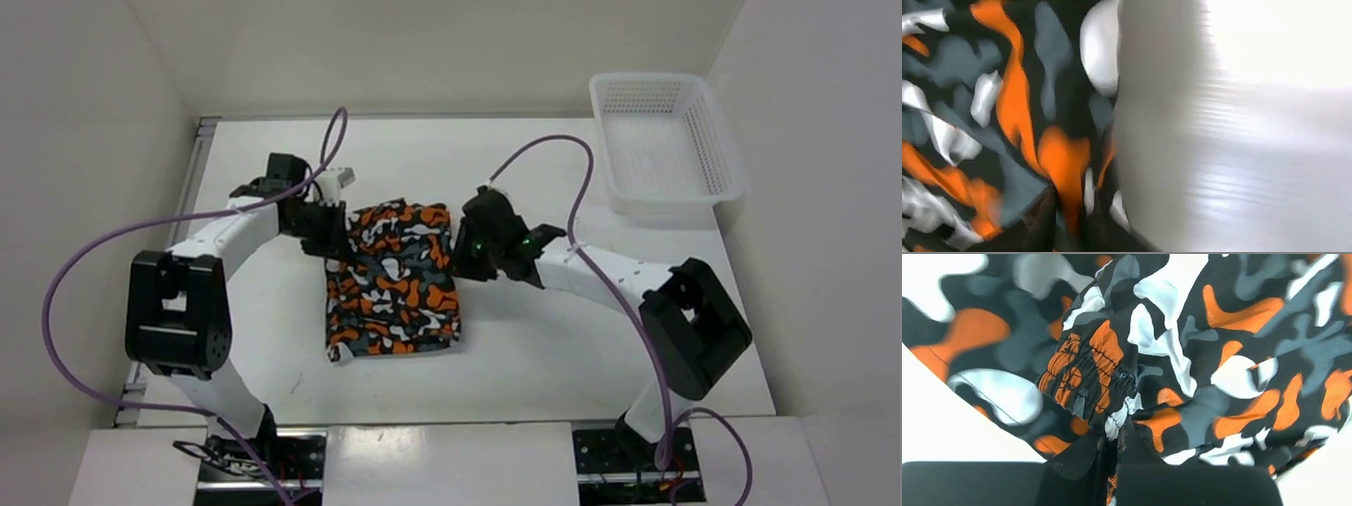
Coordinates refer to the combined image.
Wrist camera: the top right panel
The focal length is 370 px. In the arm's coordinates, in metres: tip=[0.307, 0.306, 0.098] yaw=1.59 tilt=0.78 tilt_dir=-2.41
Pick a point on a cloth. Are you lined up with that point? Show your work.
Cloth: pixel (1062, 171)
Going straight down, the gripper lands at: (1152, 148)
Offset right in the image ~ 0.005 m (measured parallel to the ground, though from here the point appears left of the landing spot)
Offset up in the image ~ 0.017 m (measured parallel to the ground, though from here the point appears below the landing spot)
Image right, in the arm's axes = (cos(yaw), sin(yaw)) = (cos(1.59), sin(1.59)) = (-0.019, 1.000)
Image up, in the arm's axes = (-sin(yaw), cos(yaw)) = (-1.000, -0.019)
Move = offset right * image right + offset up * image up = 0.005 * (-0.019, 1.000) + 0.017 * (-1.000, -0.019) = (-0.017, 0.005) m
New position = tip + move = (0.307, 0.306) + (-0.017, 0.005) = (0.290, 0.311) m
Length of the move = sqrt((-0.017)**2 + 0.005**2) = 0.018 m
Lined up (within 0.02 m)? 0.018 < 0.02, so yes
